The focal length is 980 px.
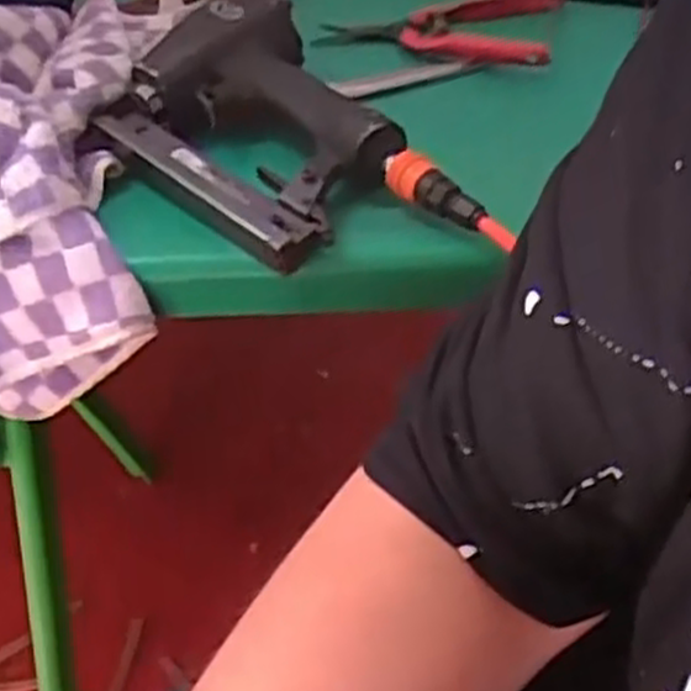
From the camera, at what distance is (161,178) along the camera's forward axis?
57.9cm

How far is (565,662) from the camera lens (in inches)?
13.84

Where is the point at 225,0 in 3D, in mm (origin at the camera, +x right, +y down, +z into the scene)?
(-75, -216, 622)

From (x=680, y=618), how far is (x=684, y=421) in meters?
0.048

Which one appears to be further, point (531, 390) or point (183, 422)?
point (183, 422)

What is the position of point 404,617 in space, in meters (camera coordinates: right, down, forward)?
(0.019, 0.087, 0.311)

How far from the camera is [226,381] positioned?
3.335 feet

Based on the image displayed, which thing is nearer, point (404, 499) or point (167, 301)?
point (404, 499)

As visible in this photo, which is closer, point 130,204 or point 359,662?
point 359,662

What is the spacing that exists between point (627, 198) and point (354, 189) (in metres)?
0.333

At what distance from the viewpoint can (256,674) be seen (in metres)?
0.300

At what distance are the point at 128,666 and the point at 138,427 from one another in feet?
0.761

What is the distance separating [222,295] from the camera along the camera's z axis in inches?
22.12

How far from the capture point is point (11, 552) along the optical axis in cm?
91.6

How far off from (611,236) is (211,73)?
41.4cm

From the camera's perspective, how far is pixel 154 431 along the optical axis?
1.012 metres

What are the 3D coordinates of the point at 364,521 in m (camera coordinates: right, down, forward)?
(0.007, 0.060, 0.334)

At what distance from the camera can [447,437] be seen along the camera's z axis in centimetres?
31.8

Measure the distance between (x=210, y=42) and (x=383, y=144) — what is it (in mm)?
134

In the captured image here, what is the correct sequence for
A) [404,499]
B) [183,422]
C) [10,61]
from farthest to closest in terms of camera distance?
[183,422], [10,61], [404,499]

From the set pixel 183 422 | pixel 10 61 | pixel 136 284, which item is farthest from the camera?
pixel 183 422

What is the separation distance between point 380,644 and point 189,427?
0.752 metres

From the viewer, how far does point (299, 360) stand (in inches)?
41.02
